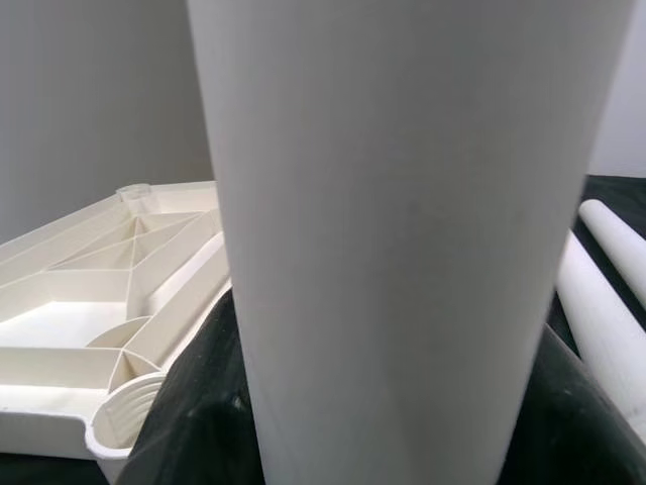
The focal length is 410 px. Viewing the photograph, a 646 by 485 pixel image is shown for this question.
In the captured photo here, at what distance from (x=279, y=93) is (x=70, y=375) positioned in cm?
27.0

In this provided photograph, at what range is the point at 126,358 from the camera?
0.244 m

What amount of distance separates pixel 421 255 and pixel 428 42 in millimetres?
23

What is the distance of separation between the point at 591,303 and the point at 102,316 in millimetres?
378

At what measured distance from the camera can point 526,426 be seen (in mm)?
62

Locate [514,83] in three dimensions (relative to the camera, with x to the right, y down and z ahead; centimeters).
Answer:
(2.1, -1.7, 4.4)

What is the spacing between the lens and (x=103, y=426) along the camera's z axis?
7.69 inches

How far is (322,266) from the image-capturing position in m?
0.052

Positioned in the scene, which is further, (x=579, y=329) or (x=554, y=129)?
(x=579, y=329)

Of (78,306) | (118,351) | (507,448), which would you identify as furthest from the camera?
(78,306)

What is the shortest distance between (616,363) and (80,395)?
30.7 cm

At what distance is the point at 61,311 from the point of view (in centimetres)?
36.6

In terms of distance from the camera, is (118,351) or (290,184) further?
(118,351)

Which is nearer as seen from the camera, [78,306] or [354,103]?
[354,103]

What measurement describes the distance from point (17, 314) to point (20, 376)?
14.1 cm

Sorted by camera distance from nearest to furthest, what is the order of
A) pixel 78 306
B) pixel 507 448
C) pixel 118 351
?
1. pixel 507 448
2. pixel 118 351
3. pixel 78 306

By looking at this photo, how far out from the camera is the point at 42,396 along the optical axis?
0.249 meters

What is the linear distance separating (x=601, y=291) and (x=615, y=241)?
0.119 meters

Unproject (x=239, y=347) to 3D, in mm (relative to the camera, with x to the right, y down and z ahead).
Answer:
(-13, 17, 65)

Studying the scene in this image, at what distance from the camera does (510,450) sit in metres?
0.064

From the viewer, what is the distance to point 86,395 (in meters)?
0.245

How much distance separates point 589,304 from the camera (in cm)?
27.6

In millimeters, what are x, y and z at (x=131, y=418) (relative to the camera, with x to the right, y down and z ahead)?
(-94, 89, 202)
